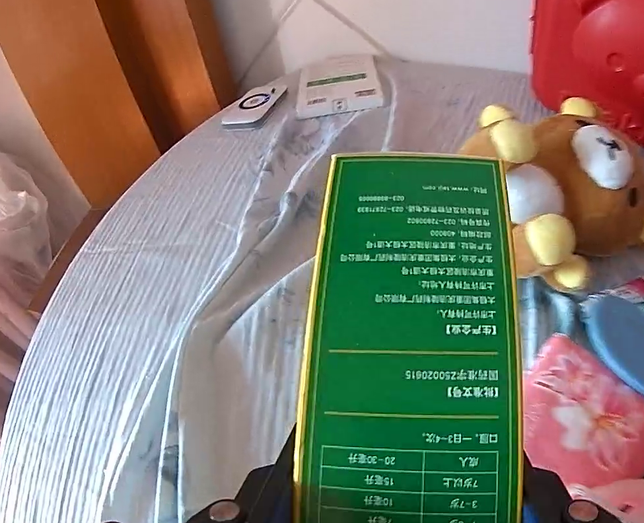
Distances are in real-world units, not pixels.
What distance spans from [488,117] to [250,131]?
0.320 meters

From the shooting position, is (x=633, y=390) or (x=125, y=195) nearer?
(x=633, y=390)

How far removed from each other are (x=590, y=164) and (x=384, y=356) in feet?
0.732

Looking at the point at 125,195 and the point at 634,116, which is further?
the point at 125,195

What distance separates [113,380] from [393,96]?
42.8cm

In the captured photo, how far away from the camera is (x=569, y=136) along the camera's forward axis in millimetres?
234

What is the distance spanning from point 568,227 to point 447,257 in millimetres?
143

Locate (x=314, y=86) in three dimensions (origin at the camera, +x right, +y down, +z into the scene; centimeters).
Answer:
(-1.9, -24.0, 52.0)

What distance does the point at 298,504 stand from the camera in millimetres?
82

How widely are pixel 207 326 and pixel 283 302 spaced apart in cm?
6.1

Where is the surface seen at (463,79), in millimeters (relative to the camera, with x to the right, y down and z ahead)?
(176, -254, 489)

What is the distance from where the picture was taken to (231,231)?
373 mm

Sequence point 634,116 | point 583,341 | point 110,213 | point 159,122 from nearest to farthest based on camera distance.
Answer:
point 583,341, point 634,116, point 110,213, point 159,122

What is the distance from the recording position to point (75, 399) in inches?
11.66

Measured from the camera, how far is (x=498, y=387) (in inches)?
3.31

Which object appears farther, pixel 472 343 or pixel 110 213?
pixel 110 213

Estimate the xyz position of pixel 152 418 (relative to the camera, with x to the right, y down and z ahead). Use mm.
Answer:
(-128, 107, 264)

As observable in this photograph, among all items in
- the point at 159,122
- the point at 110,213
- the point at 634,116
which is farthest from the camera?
the point at 159,122

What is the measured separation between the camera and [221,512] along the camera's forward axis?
0.072 m

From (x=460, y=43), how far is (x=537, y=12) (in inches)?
7.31

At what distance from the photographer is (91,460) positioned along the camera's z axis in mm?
256

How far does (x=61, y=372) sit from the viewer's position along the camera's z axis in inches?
12.58

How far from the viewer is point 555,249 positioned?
0.197 meters
